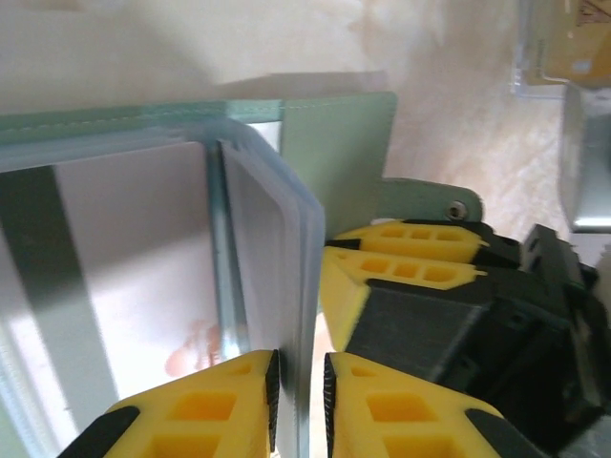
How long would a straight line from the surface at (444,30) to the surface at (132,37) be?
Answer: Approx. 5.5in
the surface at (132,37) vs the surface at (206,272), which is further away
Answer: The surface at (206,272)
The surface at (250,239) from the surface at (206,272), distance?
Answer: Approx. 0.9in
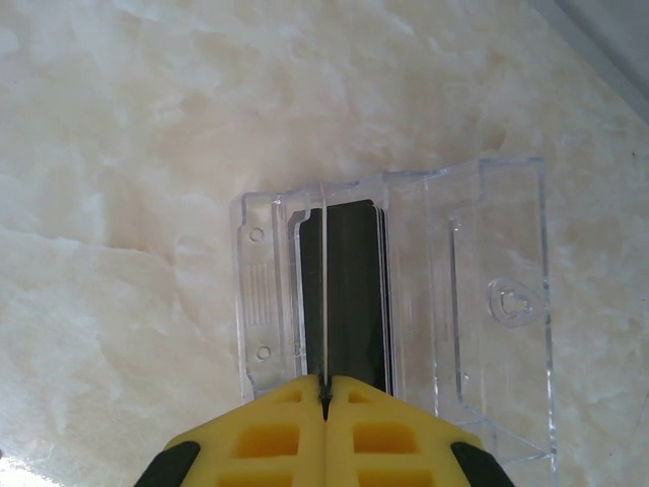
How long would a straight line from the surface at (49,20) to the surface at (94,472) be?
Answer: Approx. 8.5in
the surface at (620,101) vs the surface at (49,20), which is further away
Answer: The surface at (620,101)
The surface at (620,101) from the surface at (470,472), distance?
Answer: Approx. 11.6in
